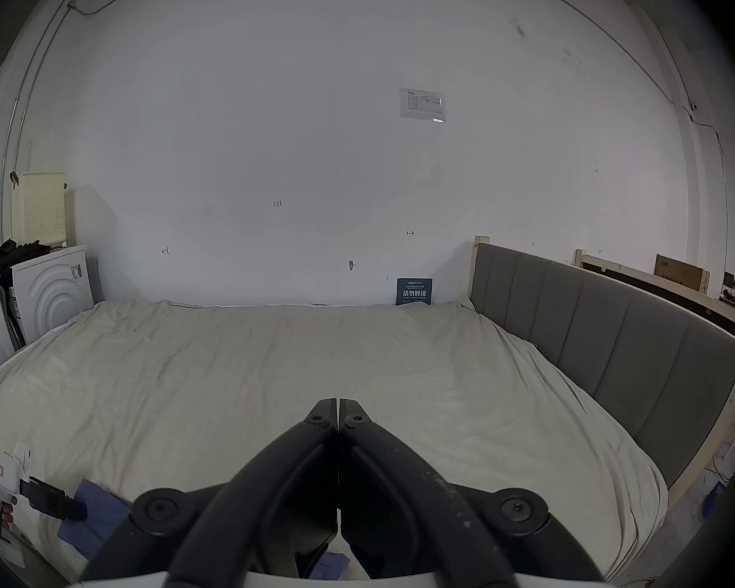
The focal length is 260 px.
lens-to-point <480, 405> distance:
51.1 centimetres.
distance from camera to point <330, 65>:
89.3 centimetres.
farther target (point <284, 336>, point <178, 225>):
Point <178, 225>.
